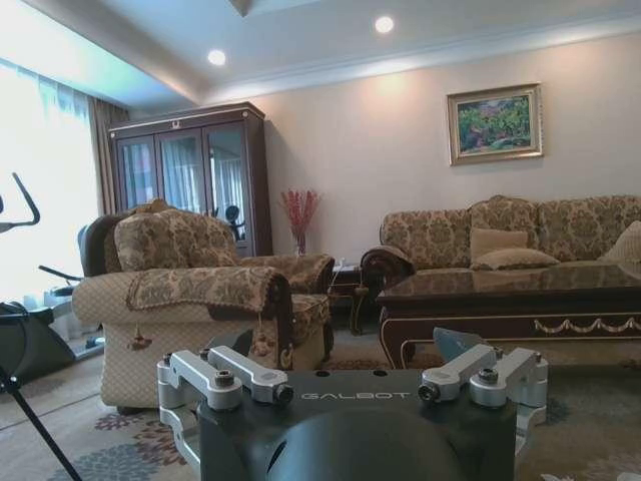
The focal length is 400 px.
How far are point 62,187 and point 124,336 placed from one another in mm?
2585

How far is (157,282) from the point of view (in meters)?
1.63

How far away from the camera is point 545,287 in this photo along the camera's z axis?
1.58 meters

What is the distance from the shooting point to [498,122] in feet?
11.61

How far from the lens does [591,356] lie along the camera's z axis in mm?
2196

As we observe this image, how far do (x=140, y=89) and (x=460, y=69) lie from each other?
119.58 inches

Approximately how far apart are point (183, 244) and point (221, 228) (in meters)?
0.51

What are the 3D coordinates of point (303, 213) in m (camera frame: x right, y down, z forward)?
(-0.174, -0.315, 3.878)

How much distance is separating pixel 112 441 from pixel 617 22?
4620mm

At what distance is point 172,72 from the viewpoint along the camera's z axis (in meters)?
3.76

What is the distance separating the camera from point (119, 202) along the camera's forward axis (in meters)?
4.09

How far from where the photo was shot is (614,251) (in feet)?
9.36

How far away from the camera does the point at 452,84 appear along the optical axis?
3634 millimetres

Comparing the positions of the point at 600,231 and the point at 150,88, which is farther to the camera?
the point at 150,88

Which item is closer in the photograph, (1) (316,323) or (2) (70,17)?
(1) (316,323)

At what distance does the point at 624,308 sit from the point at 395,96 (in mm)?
2859

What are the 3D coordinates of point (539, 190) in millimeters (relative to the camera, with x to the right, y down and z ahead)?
(1932, -490, 3477)

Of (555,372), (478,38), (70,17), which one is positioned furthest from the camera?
(478,38)

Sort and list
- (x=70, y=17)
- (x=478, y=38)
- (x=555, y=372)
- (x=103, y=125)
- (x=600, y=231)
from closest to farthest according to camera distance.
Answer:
(x=555, y=372), (x=70, y=17), (x=600, y=231), (x=478, y=38), (x=103, y=125)

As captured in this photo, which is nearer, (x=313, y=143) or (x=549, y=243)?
(x=549, y=243)

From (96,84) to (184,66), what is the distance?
2.693ft

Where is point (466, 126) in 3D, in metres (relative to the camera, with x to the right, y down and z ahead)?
(1.327, -1.096, 3.606)

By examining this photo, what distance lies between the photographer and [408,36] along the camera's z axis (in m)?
3.52
